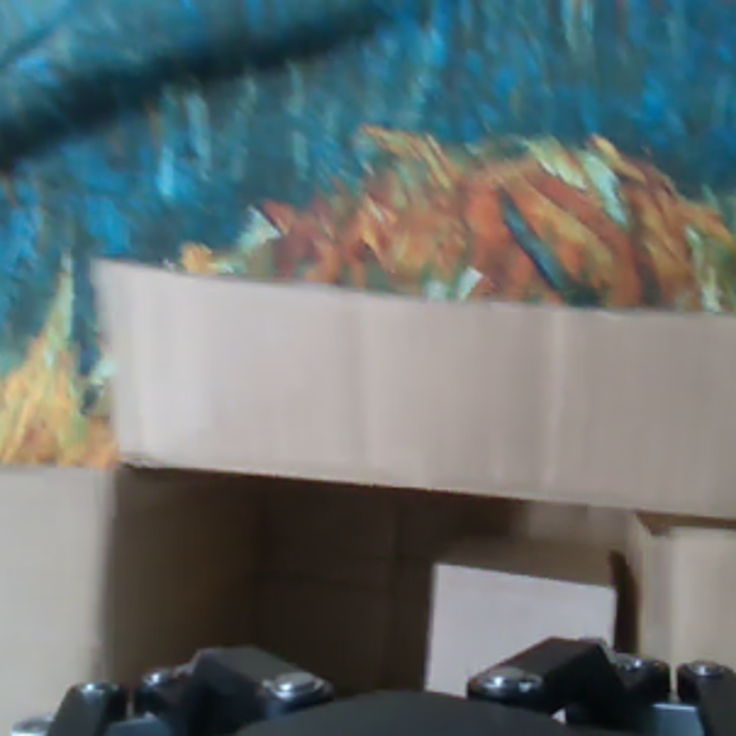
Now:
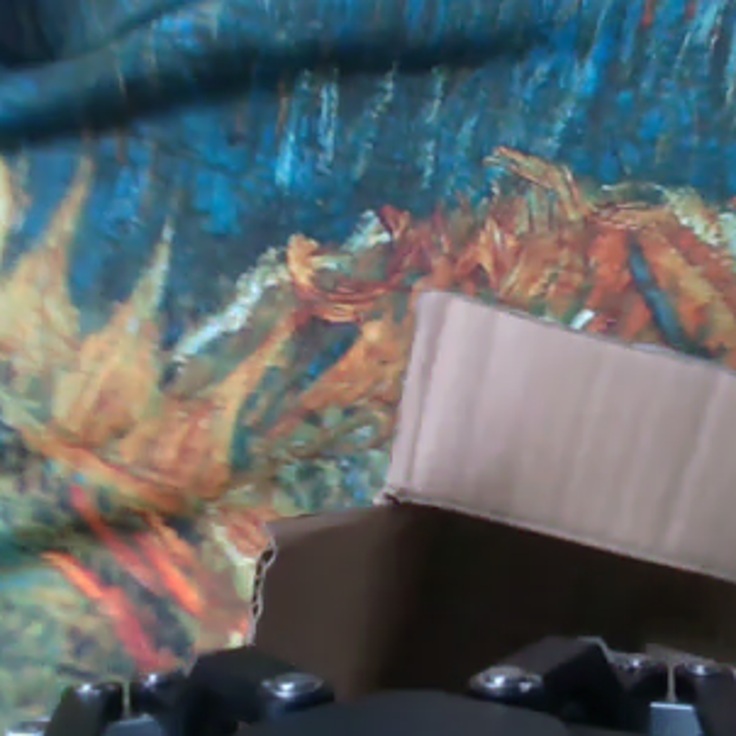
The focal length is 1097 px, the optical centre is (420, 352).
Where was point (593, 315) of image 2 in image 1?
[481, 275]
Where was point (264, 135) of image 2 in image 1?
[141, 154]
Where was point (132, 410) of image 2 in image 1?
[59, 438]
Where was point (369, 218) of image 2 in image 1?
[254, 216]
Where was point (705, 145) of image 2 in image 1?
[557, 91]
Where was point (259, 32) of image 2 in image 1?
[110, 56]
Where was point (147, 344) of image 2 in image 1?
[65, 373]
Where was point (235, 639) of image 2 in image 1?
hidden
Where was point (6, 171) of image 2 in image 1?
out of view
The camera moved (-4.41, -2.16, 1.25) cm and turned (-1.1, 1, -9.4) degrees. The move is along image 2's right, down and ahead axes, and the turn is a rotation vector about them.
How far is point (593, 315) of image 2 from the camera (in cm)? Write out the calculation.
Match in image 1: (481, 275)
Lens distortion: small
Corrected for the turn = (481, 275) rotated by (1.1, -1, 9.4) degrees = (475, 263)
Parallax in x = 475 - 593 = -118 px
Pixels from centre = 475 - 420 = 55 px
Depth = (focal length * move right - pixels from centre * move ahead) / parallax = (1097 * (-4.41) - 55 * 1.25) / (-118) = (-4837.77 - 68.75) / (-118) = -4906.52 / (-118) = 41.6 cm
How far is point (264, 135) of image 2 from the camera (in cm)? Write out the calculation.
Match in image 1: (141, 154)
Lens distortion: small
Corrected for the turn = (141, 154) rotated by (1.1, -1, 9.4) degrees = (158, 86)
Parallax in x = 158 - 264 = -106 px
Pixels from centre = 158 - 420 = -262 px
Depth = (focal length * move right - pixels from centre * move ahead) / parallax = (1097 * (-4.41) - (-262) * 1.25) / (-106) = (-4837.77 - (-327.5)) / (-106) = -4510.27 / (-106) = 42.5 cm
